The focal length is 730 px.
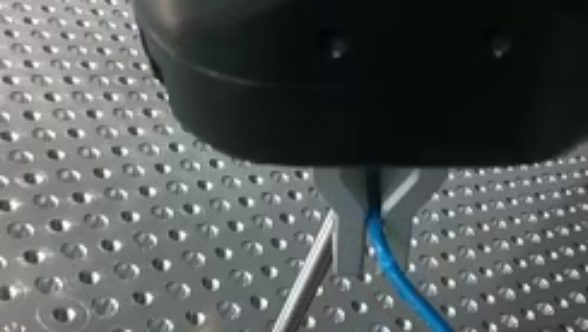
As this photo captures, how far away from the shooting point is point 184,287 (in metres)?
0.27

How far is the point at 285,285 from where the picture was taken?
0.960 ft

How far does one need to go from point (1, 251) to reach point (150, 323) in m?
0.06

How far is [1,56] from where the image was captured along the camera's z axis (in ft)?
1.18

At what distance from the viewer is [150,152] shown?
339 millimetres

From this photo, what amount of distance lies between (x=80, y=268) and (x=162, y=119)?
11.7cm

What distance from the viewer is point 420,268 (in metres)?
0.33

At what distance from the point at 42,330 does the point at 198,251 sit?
0.242 feet

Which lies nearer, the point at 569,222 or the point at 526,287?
the point at 526,287

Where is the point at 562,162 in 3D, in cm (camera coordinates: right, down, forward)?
(18.0, -0.2, 48.9)

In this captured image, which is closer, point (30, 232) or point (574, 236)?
point (30, 232)

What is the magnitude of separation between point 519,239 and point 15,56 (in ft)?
0.89

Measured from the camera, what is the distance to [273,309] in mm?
278

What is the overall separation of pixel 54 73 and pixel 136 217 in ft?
0.35

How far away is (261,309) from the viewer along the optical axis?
27.5 centimetres

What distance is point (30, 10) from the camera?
40.6 centimetres

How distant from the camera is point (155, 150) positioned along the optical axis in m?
0.34

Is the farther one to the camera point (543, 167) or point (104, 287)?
point (543, 167)

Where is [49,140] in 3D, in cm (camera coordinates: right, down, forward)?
(-10.6, -1.1, 32.3)

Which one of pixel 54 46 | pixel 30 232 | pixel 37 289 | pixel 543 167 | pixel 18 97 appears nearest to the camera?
pixel 37 289

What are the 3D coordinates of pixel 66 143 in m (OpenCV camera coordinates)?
(-0.098, -0.010, 0.320)

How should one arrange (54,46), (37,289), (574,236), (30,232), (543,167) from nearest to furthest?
(37,289)
(30,232)
(54,46)
(574,236)
(543,167)

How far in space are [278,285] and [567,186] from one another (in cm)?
25.0
